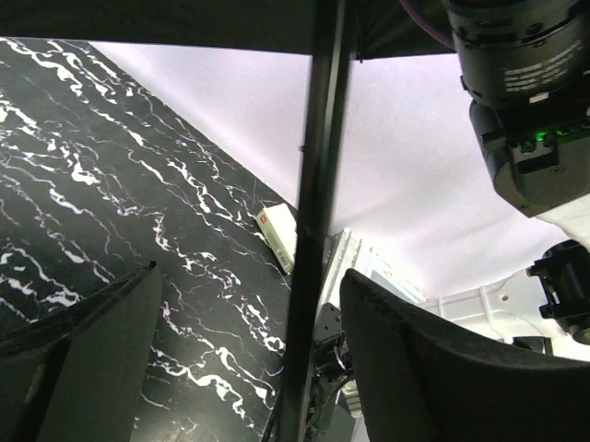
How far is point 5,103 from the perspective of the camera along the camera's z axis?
0.530m

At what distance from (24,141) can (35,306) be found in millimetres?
242

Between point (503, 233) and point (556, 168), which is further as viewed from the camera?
point (503, 233)

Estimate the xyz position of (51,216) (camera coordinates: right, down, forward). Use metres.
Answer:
(-0.322, -0.006, 0.493)

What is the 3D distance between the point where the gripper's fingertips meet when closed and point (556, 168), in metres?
0.185

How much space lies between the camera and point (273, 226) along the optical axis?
2.237 feet

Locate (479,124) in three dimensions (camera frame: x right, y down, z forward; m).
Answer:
(0.113, -0.059, 0.257)

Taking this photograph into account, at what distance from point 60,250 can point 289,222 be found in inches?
14.46

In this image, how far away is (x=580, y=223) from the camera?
299mm

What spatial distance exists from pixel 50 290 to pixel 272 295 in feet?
1.076

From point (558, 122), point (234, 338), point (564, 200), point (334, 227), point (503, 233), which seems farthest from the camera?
point (334, 227)

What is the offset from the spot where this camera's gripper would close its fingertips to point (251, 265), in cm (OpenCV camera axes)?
(-5.5, 5.4, 50.4)

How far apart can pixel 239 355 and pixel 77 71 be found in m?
0.535

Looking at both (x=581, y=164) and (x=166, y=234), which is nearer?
(x=581, y=164)

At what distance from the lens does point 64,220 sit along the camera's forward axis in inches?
19.76

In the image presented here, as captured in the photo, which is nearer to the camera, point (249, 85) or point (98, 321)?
point (98, 321)

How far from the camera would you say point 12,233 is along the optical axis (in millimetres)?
455

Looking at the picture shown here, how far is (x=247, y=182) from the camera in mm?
744

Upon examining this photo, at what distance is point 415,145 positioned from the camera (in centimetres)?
67.3

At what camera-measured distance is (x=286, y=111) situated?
0.700 m

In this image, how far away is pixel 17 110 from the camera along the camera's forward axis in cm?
53.7

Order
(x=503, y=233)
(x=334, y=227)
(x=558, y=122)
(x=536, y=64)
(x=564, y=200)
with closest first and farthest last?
(x=536, y=64) → (x=558, y=122) → (x=564, y=200) → (x=503, y=233) → (x=334, y=227)

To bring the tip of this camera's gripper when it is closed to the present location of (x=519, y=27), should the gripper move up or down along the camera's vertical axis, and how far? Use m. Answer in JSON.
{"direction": "up", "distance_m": 0.100}

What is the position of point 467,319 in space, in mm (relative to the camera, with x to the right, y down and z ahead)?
(196, 112, 474)

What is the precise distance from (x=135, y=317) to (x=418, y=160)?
0.644 meters

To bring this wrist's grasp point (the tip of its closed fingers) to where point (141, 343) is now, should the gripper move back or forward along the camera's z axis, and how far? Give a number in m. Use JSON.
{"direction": "back", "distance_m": 0.032}

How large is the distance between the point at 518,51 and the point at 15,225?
1.746ft
